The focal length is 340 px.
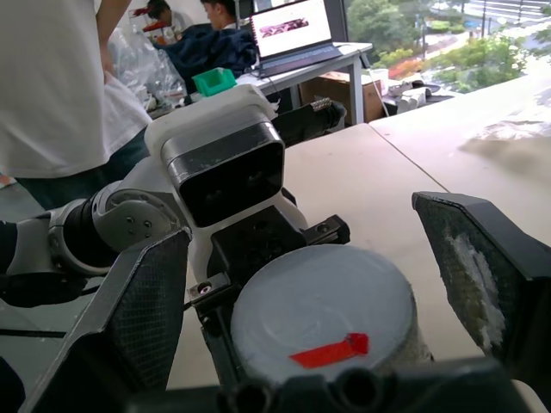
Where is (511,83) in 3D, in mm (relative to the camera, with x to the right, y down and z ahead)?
(471, -241, 659)

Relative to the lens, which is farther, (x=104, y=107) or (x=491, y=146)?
(x=104, y=107)

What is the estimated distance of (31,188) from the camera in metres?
0.857

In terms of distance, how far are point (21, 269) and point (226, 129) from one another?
0.724 feet

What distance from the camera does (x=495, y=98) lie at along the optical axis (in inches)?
24.18

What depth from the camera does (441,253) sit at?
8.7 centimetres

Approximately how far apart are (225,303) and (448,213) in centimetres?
8.4

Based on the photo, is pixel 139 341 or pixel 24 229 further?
pixel 24 229

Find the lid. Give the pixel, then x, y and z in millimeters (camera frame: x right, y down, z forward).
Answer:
(318, 323), at (11, 28, 81)

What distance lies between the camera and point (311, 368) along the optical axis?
0.073 m

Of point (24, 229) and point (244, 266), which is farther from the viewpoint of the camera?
point (24, 229)

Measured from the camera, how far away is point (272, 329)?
0.079 metres

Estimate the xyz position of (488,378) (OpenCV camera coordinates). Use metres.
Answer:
(0.027, 0.022, 0.042)

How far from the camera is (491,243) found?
66 millimetres

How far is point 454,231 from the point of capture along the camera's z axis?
80 mm

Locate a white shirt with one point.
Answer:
(59, 85)

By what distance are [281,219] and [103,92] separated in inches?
34.74

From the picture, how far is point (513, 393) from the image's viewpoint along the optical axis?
0.135 feet

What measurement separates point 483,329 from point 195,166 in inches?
3.53
